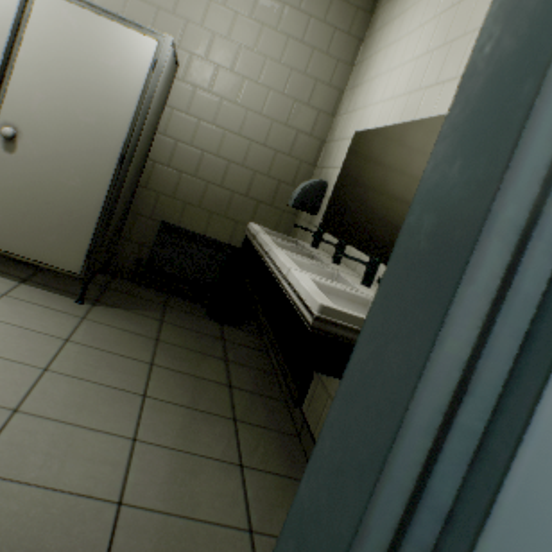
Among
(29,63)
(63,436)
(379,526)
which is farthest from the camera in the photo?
(29,63)

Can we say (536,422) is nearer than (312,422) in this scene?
Yes

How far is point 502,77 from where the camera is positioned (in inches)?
22.8

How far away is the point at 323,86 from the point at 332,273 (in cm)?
302

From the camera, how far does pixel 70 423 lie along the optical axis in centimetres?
257

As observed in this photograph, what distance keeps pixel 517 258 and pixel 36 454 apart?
2198mm

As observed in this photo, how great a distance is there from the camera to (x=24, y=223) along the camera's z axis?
13.5 feet

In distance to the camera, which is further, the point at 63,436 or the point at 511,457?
the point at 63,436

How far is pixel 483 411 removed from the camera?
512mm

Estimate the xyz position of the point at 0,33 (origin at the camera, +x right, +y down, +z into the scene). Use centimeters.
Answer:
(-174, -156, 389)

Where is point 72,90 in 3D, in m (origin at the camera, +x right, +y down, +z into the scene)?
(-1.34, -1.24, 4.00)

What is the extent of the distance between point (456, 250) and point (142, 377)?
3.00 m

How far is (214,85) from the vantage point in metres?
5.24

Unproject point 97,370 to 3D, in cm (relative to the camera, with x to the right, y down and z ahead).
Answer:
(-95, 51, 323)

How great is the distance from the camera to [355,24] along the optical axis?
5.28 metres

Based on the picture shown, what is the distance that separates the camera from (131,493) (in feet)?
7.26

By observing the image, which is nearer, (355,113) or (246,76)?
(355,113)

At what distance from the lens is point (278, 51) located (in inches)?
207

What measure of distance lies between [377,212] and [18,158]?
246cm

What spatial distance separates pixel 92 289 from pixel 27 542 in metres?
3.10

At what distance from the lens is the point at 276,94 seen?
532cm

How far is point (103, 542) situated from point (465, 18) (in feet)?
9.54

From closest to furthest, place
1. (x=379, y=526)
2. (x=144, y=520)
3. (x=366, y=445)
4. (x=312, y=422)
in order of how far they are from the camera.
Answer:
1. (x=379, y=526)
2. (x=366, y=445)
3. (x=144, y=520)
4. (x=312, y=422)
